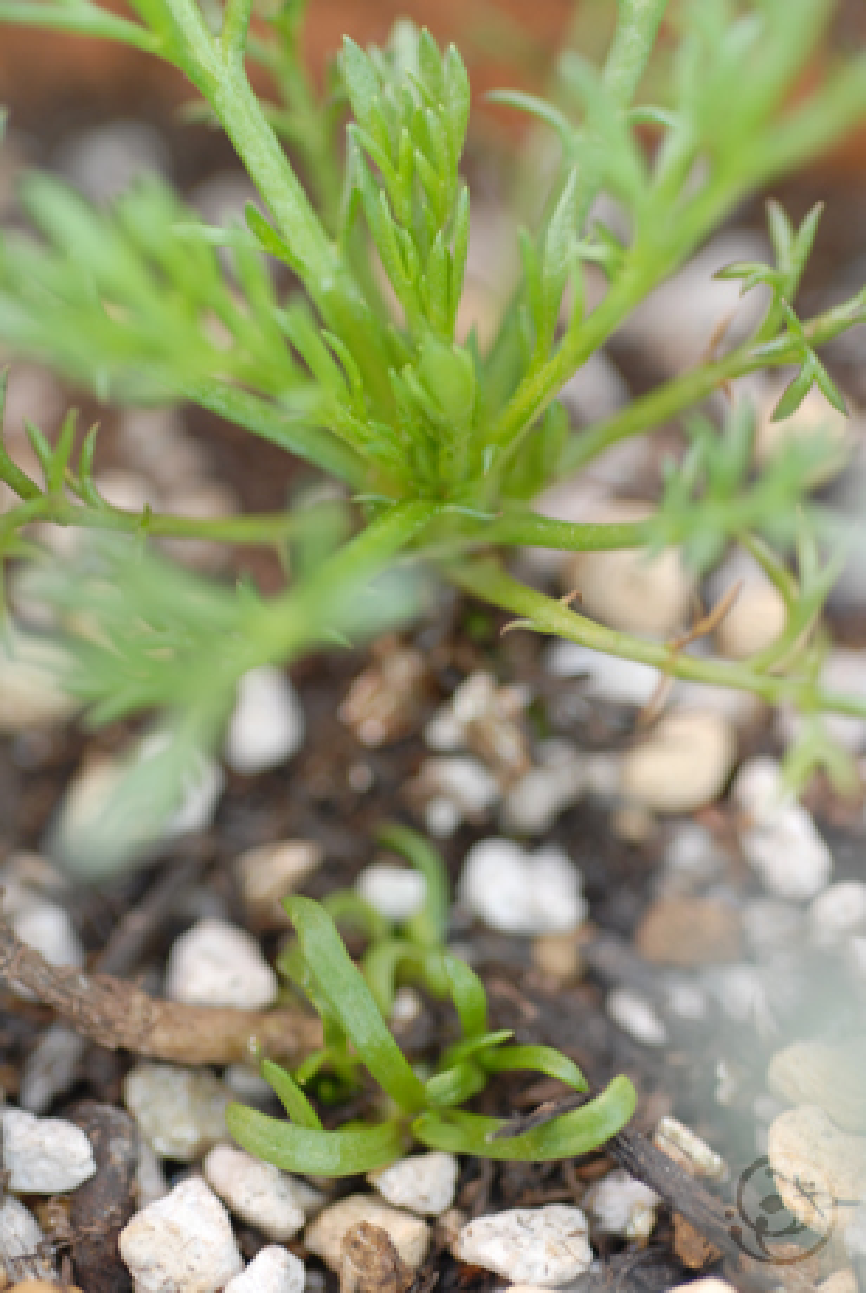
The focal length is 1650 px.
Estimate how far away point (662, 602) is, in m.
0.107
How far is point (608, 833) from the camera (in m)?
0.101
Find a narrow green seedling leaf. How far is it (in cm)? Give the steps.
Pixel: (352, 1002)
Edges: (293, 898), (414, 1108)
Size in the image = sqrt((414 - 293)**2 + (1108 - 898)**2) = 242 px
Actual size ~ 1.2 cm
Distance from the camera = focal length * actual size / size in the image = 1650 * 1.2 / 242 = 8.2 cm
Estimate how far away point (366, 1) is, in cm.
13.4
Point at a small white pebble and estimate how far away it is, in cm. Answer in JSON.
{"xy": [780, 833], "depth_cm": 9.9}
